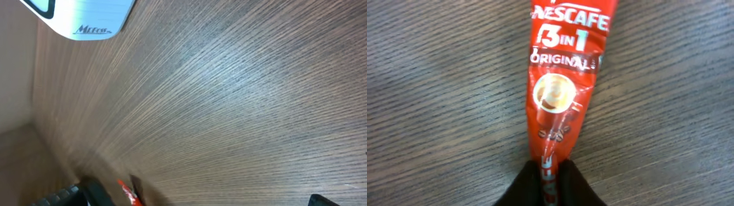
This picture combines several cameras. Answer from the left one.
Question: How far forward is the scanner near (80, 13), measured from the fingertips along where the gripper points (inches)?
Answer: 5.7 in

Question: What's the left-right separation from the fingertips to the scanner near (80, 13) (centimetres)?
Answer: Left: 10.2 cm

